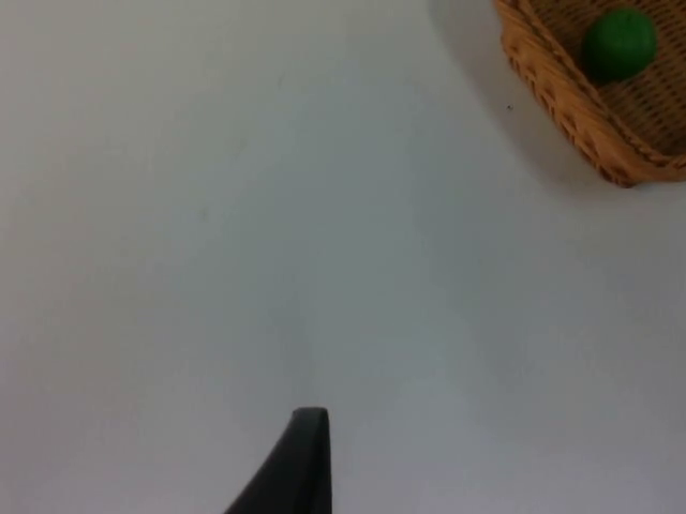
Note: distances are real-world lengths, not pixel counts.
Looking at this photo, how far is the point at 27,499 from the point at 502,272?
0.287 m

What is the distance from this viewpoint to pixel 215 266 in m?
0.389

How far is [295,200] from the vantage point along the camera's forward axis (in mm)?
407

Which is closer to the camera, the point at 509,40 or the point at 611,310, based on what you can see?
the point at 611,310

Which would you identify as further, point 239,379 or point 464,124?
point 464,124

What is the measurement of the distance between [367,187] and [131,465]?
0.686ft

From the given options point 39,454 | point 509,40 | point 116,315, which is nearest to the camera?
point 39,454

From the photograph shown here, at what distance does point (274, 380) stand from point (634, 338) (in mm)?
210

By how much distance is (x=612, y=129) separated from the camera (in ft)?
1.186

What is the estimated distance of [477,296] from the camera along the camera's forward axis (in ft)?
1.283

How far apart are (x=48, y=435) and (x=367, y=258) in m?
0.199

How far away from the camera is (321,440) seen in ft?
0.329

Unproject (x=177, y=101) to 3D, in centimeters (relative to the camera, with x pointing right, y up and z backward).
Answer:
(-11.0, 10.9, -42.8)

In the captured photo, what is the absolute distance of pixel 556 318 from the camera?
1.275 feet

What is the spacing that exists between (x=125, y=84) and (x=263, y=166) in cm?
10.7

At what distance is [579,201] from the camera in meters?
0.418

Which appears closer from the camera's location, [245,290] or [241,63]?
[245,290]

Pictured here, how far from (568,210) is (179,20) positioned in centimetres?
28.8

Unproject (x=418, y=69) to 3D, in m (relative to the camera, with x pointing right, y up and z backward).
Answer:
(0.048, 0.136, -0.448)

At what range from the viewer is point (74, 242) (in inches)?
15.31

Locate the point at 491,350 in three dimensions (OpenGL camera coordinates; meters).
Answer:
(0.083, -0.047, -0.379)

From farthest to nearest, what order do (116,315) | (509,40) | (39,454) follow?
(509,40)
(116,315)
(39,454)

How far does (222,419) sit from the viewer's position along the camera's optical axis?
0.357 metres
